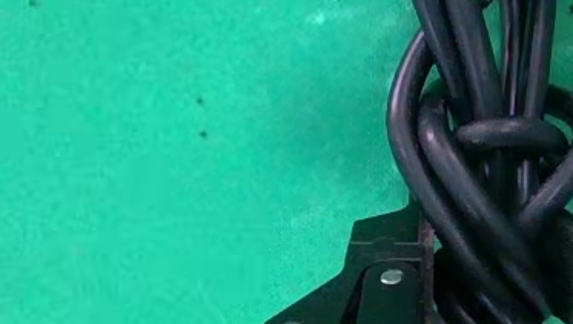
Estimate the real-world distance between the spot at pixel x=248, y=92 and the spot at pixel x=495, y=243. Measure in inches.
2.7 in
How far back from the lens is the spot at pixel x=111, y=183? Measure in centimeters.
18.3 cm
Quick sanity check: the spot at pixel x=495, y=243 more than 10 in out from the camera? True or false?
false
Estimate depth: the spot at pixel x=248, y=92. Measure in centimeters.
16.4 cm
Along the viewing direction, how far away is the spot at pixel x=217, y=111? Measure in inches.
6.6 in
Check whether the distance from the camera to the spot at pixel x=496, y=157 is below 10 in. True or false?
true
